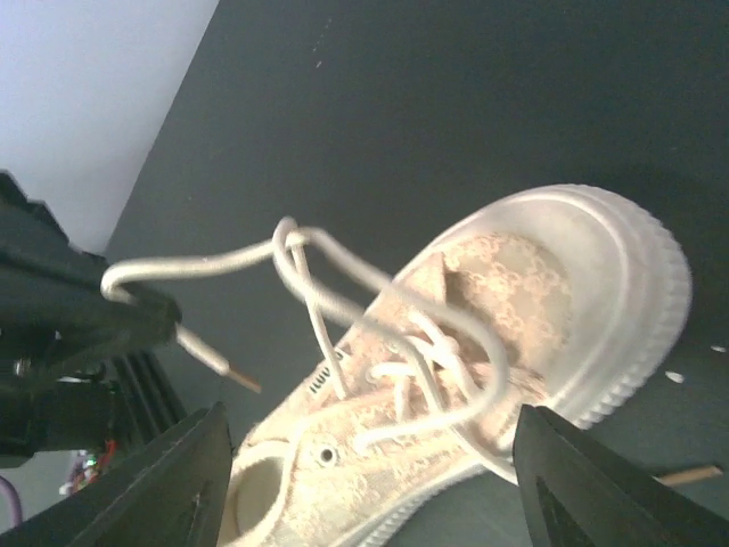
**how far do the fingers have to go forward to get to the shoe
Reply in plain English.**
For the fingertips to be even with the shoe, the arm must advance 0.067 metres.

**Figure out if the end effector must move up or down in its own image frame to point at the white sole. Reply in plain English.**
Going by the hand-eye camera, the hand must shift toward the white sole up.

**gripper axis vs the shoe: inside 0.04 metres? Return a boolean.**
false

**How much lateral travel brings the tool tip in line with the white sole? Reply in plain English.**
The TCP must translate sideways to align with the white sole, by 0.093 metres to the right.

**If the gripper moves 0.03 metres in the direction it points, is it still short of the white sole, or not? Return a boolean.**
true

